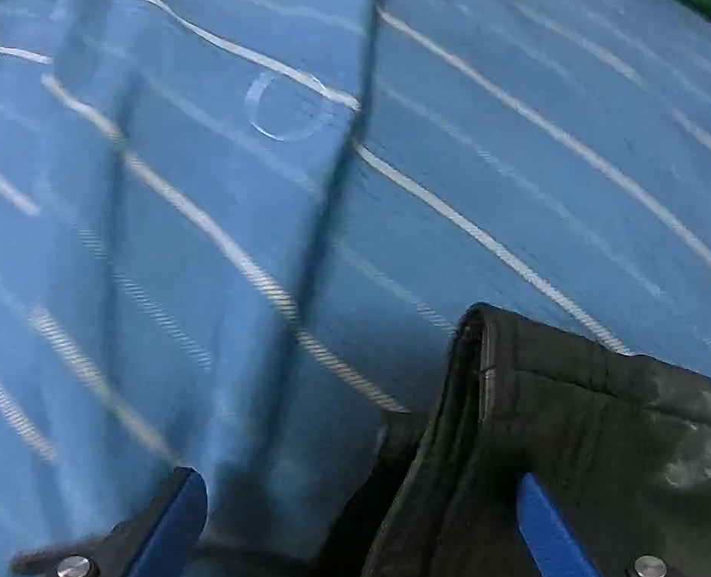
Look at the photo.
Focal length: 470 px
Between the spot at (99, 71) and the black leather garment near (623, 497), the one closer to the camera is the black leather garment near (623, 497).
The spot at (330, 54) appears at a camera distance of 17.9 cm.
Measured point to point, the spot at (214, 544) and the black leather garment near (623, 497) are 12.8 cm apart.
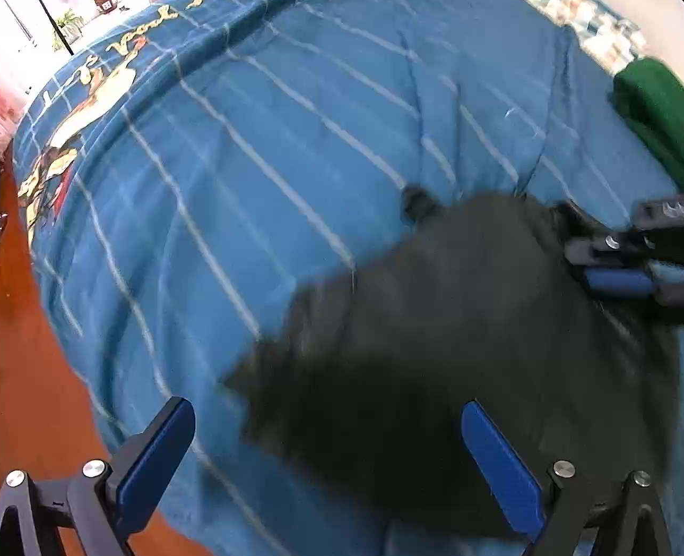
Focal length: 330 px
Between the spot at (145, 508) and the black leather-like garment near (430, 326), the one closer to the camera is the spot at (145, 508).
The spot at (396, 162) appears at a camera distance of 23.0 cm.
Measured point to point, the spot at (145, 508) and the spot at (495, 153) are 30.8 cm apart.
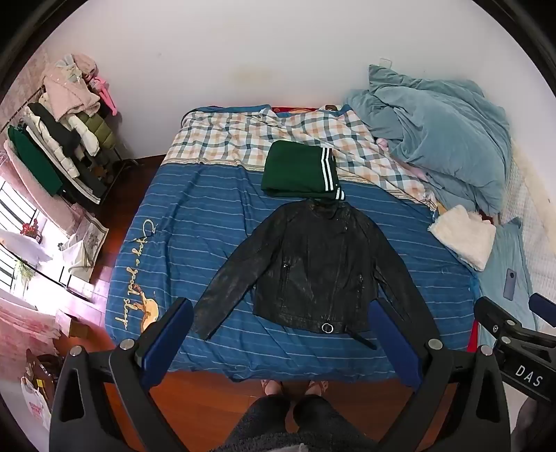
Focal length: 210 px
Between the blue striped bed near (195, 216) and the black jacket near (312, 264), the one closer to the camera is the black jacket.
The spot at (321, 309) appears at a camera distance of 59.9 cm.
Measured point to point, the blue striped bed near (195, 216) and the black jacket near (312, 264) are 48.4 cm apart.
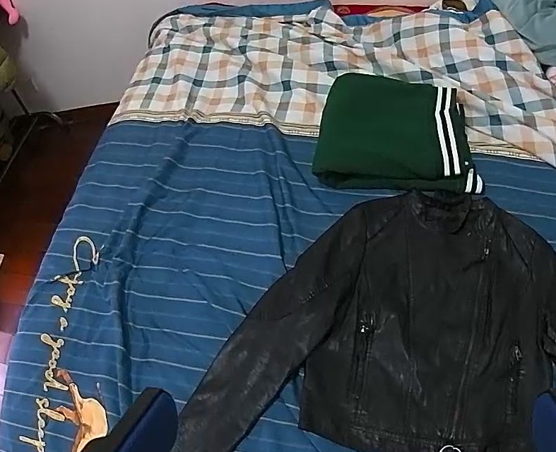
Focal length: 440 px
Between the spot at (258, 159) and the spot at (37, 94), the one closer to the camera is the spot at (258, 159).
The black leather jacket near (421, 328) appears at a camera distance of 63.3 cm.
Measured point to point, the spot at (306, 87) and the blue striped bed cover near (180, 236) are 46.5 cm apart.
